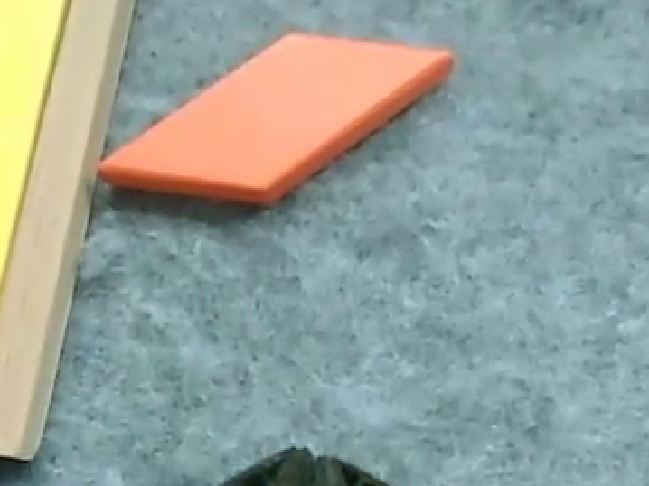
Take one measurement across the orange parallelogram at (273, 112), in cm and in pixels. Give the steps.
True size: about 2.7 cm
Edge pixels: (241, 65), (315, 172)
Size in pixels = sqrt((315 - 241)^2 + (172 - 65)^2) = 130 px
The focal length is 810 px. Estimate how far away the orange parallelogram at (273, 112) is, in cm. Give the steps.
Distance = focal length * true size / size in pixels = 810 * 2.7 / 130 = 16.8 cm
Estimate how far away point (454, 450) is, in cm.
15.8
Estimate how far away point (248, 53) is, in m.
0.176
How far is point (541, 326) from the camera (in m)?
0.163
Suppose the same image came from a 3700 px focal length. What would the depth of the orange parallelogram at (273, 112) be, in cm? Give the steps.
Distance = focal length * true size / size in pixels = 3700 * 2.7 / 130 = 76.8 cm
